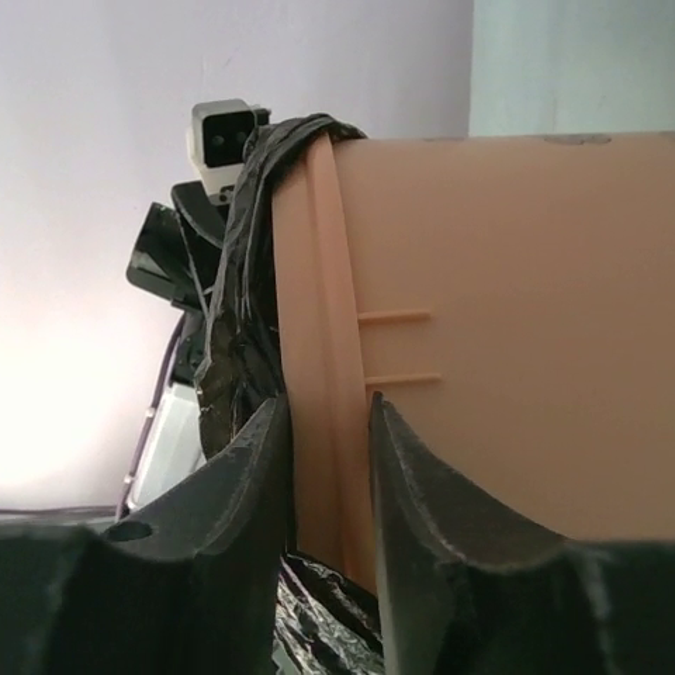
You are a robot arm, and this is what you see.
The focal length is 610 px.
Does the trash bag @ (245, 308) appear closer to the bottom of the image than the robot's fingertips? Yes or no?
No
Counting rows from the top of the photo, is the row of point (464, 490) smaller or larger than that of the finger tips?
Larger
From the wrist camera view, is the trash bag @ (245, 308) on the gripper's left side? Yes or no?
Yes
